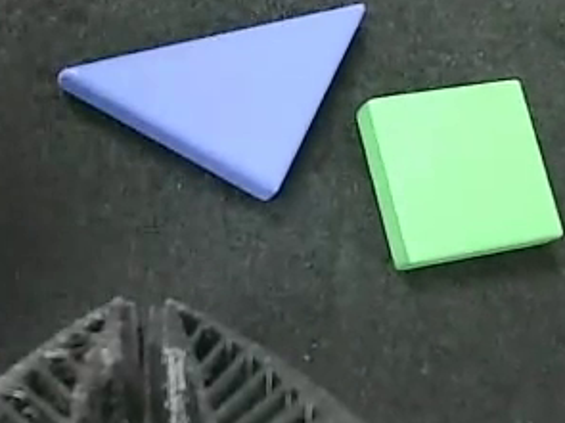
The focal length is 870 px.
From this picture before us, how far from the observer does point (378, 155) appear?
0.179m

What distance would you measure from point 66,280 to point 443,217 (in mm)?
76

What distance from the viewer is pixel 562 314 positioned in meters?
0.189

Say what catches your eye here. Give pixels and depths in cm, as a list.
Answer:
- green square (458, 175): 18.1 cm
- purple triangle (230, 92): 17.3 cm

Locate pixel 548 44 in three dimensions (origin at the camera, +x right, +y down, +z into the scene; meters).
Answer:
(0.061, -0.039, 0.208)

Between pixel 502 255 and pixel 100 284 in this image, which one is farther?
pixel 502 255

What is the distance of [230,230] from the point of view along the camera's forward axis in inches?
6.83

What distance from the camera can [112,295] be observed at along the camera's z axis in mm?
163

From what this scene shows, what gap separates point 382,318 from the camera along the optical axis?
17.8 cm

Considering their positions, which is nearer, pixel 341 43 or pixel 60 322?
pixel 60 322

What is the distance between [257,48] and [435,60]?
0.044m

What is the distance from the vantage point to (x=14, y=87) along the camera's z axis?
16.8 cm

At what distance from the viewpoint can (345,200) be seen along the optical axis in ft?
0.599

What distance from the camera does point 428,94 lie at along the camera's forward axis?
184mm

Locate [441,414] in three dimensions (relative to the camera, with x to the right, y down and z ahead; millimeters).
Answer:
(31, 40, 176)

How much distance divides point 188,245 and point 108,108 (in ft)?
0.103

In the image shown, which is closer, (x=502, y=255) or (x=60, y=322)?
(x=60, y=322)

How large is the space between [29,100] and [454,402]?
0.340 feet
